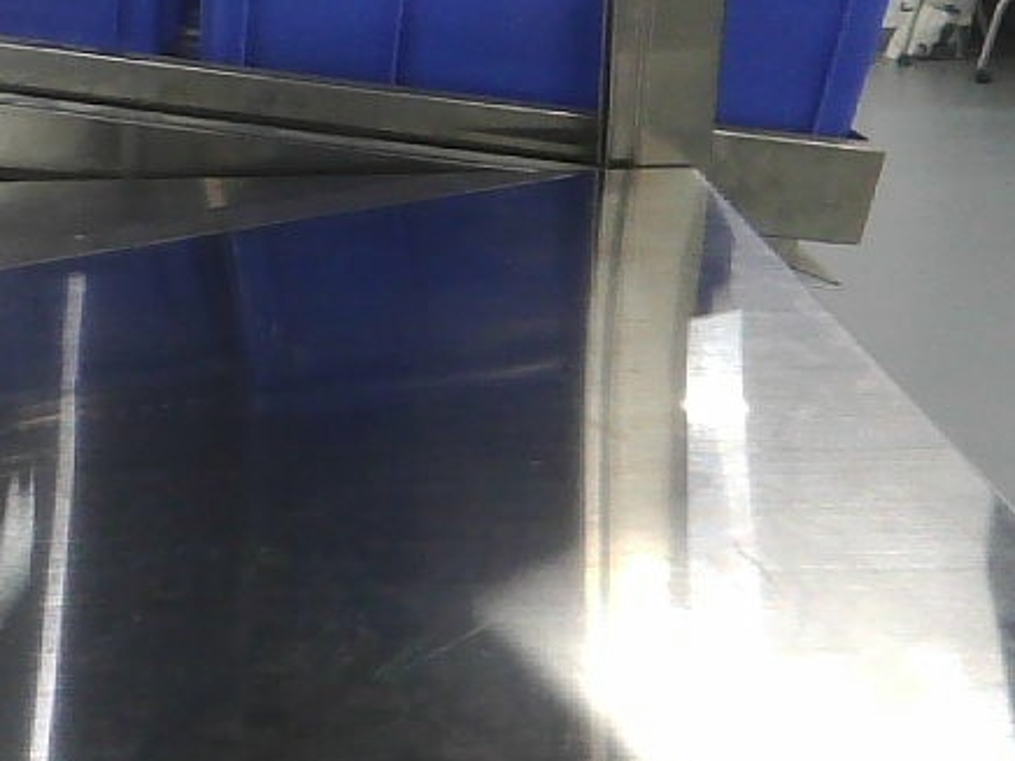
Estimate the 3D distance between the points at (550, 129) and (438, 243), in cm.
11.9
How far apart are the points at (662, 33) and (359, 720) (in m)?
0.523
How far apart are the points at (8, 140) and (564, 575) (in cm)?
52.5
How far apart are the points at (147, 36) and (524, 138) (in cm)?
30.1
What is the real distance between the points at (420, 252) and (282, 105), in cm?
15.1
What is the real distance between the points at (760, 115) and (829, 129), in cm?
4.8
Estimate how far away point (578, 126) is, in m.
0.751
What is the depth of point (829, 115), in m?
0.788
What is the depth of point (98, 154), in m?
0.707
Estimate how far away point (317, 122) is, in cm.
74.7
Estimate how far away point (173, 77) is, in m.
0.735
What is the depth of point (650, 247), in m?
0.724
